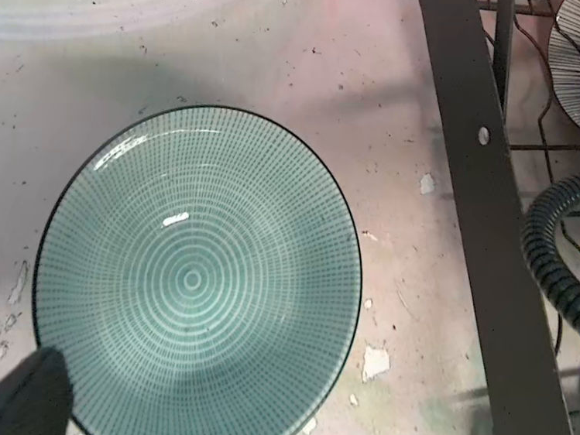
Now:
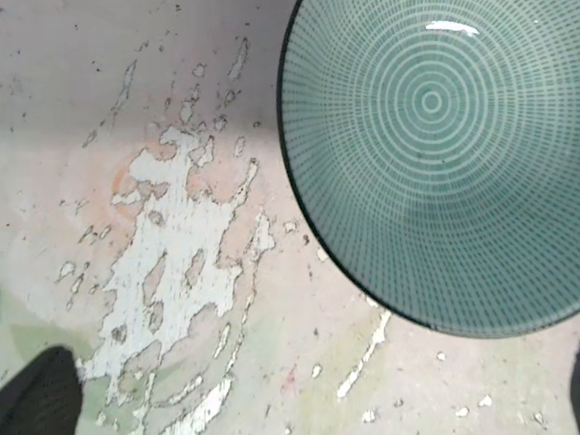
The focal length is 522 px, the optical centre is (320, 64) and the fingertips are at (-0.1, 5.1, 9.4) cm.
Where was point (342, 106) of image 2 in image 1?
[109, 302]
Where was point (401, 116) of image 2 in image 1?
[167, 298]
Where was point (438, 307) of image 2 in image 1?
out of view
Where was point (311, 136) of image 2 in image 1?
[73, 335]
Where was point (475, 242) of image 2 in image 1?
[234, 393]
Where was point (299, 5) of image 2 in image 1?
[48, 227]
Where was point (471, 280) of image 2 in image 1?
[226, 426]
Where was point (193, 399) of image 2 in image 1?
out of view
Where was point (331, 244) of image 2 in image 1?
[94, 430]
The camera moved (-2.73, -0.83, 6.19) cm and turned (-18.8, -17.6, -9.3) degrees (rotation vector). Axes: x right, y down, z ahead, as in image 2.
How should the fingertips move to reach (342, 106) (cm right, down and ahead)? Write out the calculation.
Match in image 1: (109, 302)
Lens distortion: small
Without the rotation = (109, 302) rotated by (18.8, 17.6, 9.3) degrees = (272, 87)
Parallax in x = 272 - 342 = -70 px
Pixels from centre = 272 - 320 = -48 px
Depth = (focal length × move right - pixels from centre × move ahead) / parallax = (522 × (-2.73) - (-48) × 6.19) / (-70) = (-1425.06 - (-297.12)) / (-70) = -1127.94 / (-70) = 16.1 cm
Right of the camera = (x - centre x) × depth / focal length = (342 - 320) × 16.1 / 522 = 0.7 cm
Down from the camera = (y - centre y) × depth / focal length = (106 - 64) × 16.1 / 522 = 1.3 cm
From the fingertips = (right, down, depth) - fingertips = (0.7, 1.3, 16.1) - (-0.1, 5.1, 9.4) = (0.8, -3.8, 6.7) cm
If I closed now, would that point be between the fingertips? no
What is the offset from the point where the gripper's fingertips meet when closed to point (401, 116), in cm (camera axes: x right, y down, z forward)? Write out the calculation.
Match in image 1: (167, 298)
Lens distortion: small
Without the rotation = (167, 298) rotated by (18.8, 17.6, 9.3) degrees = (319, 95)
Parallax in x = 319 - 401 = -82 px
Pixels from centre = 319 - 320 = -1 px
Depth = (focal length × move right - pixels from centre × move ahead) / parallax = (522 × (-2.73) - (-1) × 6.19) / (-82) = (-1425.06 - (-6.19)) / (-82) = -1418.87 / (-82) = 17.3 cm
Right of the camera = (x - centre x) × depth / focal length = (401 - 320) × 17.3 / 522 = 2.7 cm
Down from the camera = (y - centre y) × depth / focal length = (116 - 64) × 17.3 / 522 = 1.7 cm
From the fingertips = (right, down, depth) - fingertips = (2.7, 1.7, 17.3) - (-0.1, 5.1, 9.4) = (2.8, -3.4, 7.9) cm
If I closed now, would that point be between the fingertips? no
